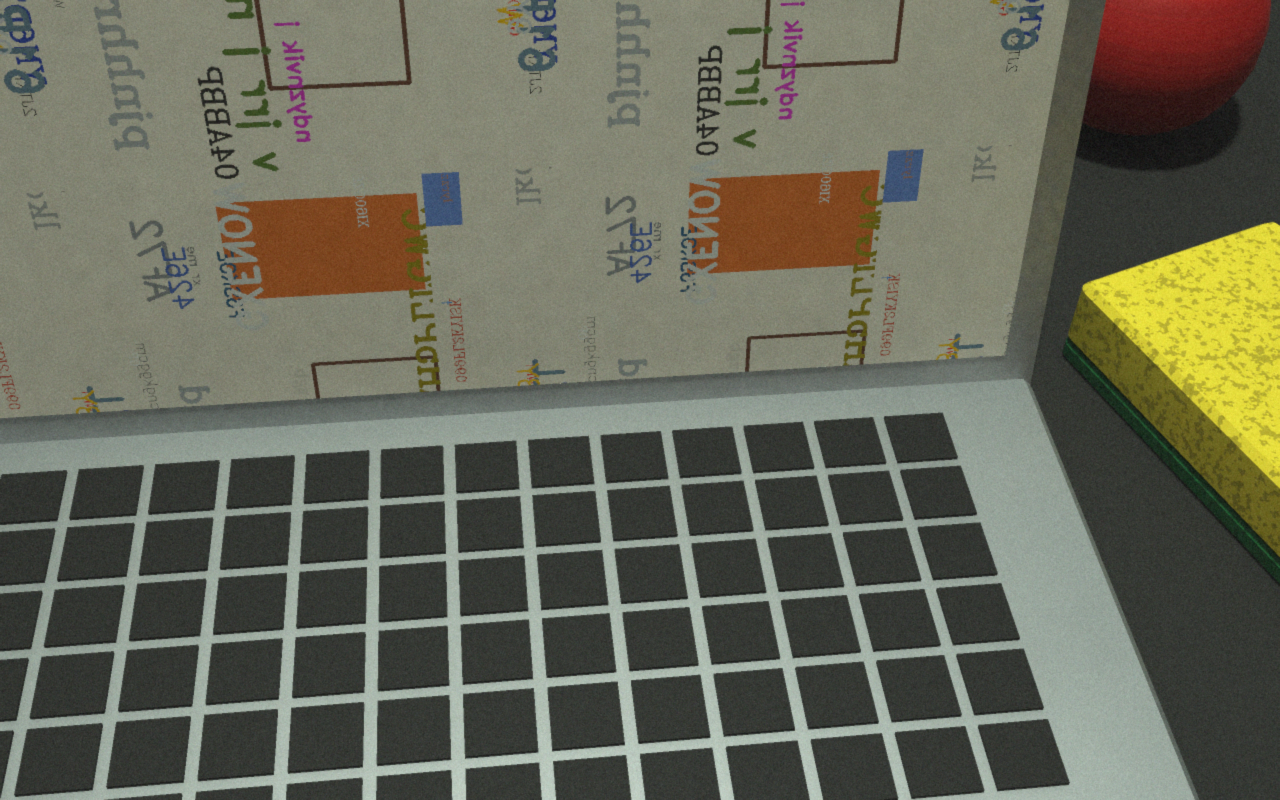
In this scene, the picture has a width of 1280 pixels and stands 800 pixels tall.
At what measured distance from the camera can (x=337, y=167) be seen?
351mm

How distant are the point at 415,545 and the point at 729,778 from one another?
3.81 inches

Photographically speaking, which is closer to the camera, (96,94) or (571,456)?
(96,94)

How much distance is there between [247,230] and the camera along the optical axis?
0.36 metres

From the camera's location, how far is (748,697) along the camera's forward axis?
1.108 ft

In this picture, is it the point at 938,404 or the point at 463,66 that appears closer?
the point at 463,66

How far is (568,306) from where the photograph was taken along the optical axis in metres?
0.38

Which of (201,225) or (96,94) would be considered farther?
(201,225)

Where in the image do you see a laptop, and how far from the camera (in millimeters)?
(547, 405), 399 millimeters

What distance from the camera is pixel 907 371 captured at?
406mm

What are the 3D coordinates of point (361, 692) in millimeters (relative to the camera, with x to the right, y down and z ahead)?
(-63, 66, 337)

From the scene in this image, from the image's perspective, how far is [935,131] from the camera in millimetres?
363

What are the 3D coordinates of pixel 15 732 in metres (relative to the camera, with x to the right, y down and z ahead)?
(-0.137, 0.073, 0.329)

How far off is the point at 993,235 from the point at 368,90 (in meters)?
0.16

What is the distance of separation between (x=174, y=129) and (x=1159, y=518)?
26.5 centimetres

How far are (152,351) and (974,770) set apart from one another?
221 millimetres

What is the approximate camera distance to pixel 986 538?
14.67 inches

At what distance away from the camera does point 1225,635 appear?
0.37m
